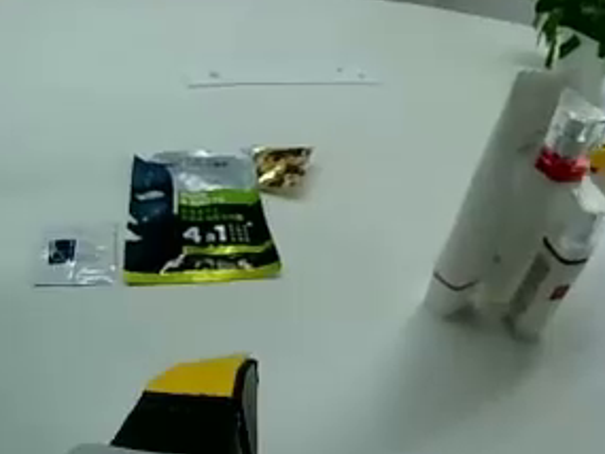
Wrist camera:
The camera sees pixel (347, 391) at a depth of 26 centimeters.
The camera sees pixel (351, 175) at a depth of 45 centimeters.
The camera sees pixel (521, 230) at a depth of 28 centimeters.
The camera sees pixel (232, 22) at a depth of 77 centimeters.
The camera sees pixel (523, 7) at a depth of 244 centimeters.
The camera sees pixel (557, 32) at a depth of 83 centimeters.
